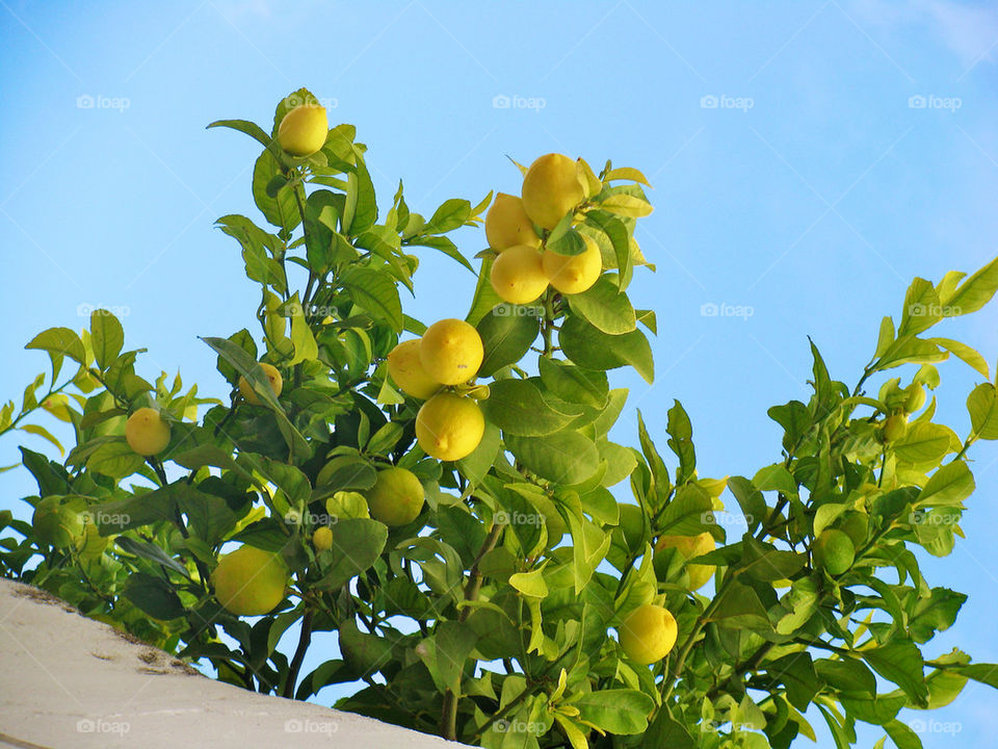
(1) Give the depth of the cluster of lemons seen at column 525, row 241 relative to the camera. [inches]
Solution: 49.1 inches
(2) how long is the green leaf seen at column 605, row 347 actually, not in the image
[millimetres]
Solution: 92 millimetres
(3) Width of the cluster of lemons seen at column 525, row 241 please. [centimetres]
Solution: 13.5 centimetres
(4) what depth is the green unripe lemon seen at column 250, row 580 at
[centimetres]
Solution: 134.1 centimetres
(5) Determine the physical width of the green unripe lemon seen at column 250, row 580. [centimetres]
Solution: 7.0 centimetres
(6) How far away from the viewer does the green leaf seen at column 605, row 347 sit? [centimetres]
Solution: 122.5 centimetres
